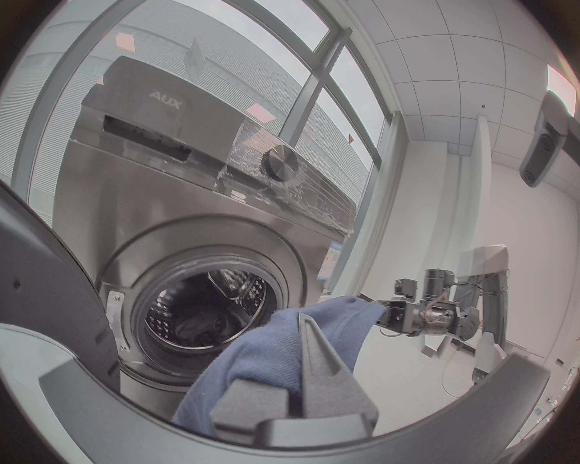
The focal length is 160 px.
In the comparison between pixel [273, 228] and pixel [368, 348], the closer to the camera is pixel [273, 228].
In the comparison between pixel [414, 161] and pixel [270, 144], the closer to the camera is pixel [270, 144].
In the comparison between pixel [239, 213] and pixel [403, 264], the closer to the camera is pixel [239, 213].
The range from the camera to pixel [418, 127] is 1.825 m.
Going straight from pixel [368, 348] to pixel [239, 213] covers 1.501 m.
